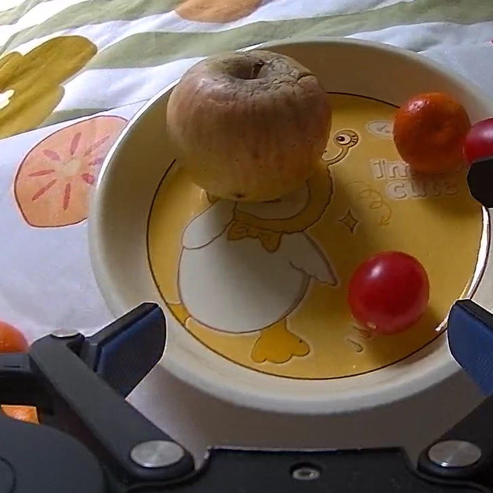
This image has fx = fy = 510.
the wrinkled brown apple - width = 7 centimeters.
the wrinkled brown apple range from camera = 20 centimeters.
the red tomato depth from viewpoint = 18 centimeters.
